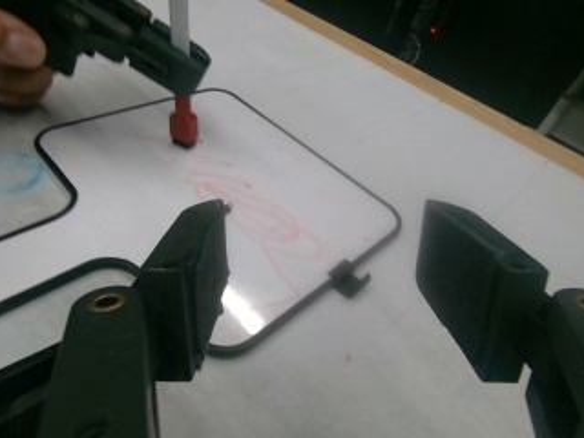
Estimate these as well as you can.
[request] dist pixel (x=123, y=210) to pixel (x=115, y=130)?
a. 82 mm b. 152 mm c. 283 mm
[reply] a
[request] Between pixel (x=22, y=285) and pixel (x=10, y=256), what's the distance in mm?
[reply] 20 mm
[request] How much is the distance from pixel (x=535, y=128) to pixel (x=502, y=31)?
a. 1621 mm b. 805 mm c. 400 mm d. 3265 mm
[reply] c
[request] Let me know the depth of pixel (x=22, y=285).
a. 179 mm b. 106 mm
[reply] a
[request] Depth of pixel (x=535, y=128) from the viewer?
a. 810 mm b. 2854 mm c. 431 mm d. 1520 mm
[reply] d
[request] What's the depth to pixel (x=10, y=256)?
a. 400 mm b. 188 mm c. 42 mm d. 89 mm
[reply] b
